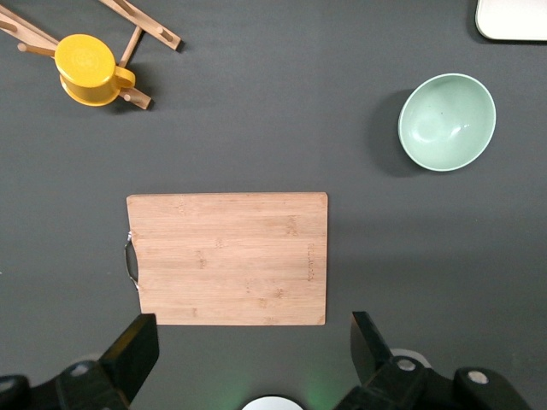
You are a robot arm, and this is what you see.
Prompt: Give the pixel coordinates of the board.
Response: (228,256)

